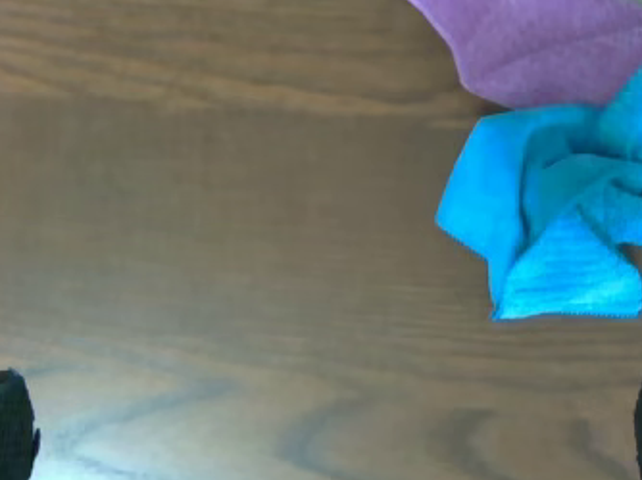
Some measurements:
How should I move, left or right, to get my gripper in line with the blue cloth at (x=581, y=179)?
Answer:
The answer is right.
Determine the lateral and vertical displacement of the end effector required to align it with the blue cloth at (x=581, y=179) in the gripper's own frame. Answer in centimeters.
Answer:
You'd move 13.8 centimeters to the right and 6.5 centimeters down.
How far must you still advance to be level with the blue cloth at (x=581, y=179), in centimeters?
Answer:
Estimated 24.0 centimeters.
